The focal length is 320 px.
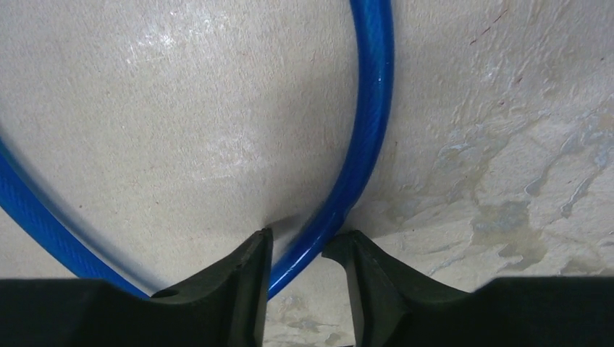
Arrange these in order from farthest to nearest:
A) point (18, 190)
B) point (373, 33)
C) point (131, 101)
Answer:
point (18, 190), point (131, 101), point (373, 33)

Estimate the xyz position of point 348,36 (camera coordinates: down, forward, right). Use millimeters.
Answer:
(-48, 106, 12)

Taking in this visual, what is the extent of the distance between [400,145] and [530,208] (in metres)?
0.068

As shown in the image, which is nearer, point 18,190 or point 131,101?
point 131,101

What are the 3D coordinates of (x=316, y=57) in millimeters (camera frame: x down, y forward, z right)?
(-42, 111, 1)

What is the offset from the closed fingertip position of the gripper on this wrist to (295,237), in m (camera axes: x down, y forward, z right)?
(-0.006, 0.009, -0.006)

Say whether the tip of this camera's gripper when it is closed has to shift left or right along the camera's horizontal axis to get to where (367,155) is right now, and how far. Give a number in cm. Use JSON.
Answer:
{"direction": "right", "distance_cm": 2.4}

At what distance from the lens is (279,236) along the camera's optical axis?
0.155m

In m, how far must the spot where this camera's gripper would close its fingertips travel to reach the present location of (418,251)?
0.055

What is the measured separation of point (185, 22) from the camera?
10.7 cm

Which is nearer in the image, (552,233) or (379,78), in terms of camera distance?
(379,78)

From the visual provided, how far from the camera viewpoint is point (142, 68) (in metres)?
0.116

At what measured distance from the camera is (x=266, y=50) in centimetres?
11.0

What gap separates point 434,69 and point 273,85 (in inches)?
2.28

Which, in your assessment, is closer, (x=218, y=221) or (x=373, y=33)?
(x=373, y=33)

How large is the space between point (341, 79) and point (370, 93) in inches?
0.46

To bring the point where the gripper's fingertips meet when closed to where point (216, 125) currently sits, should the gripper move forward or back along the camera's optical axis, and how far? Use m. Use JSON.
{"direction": "back", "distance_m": 0.020}

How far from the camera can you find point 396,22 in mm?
103

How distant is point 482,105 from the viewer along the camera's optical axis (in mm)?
116

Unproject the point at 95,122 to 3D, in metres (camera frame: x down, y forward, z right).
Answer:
(-0.023, 0.129, -0.090)

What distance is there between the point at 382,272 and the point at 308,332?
0.425ft

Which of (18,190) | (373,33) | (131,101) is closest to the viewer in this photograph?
(373,33)

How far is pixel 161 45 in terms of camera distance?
112 mm

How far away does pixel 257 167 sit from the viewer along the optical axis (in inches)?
5.34

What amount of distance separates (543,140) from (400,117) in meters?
0.057

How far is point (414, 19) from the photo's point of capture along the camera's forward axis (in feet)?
0.336

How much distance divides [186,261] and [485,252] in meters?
0.154
